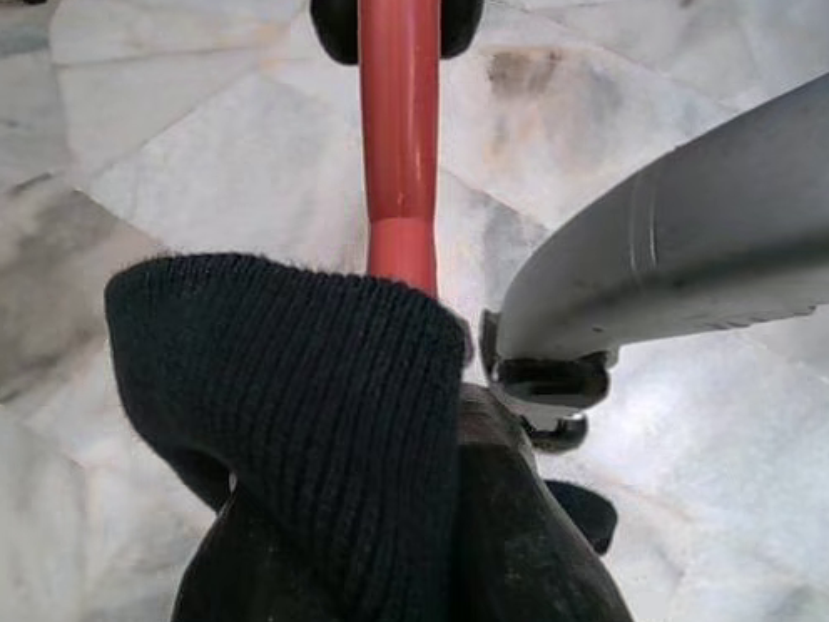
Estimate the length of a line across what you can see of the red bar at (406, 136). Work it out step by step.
True span ≈ 1.0 cm
Opposite edges: (365, 136), (437, 136)
Span in pixels = 437 - 365 = 72 px
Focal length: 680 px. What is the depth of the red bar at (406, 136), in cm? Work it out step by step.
Depth = focal length · true span / span in pixels = 680 · 1.0 / 72 = 9.4 cm
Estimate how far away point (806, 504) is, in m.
0.82
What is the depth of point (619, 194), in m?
0.34
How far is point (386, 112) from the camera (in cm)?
9.3
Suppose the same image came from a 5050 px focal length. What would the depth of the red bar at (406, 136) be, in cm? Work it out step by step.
Depth = focal length · true span / span in pixels = 5050 · 1.0 / 72 = 70.1 cm
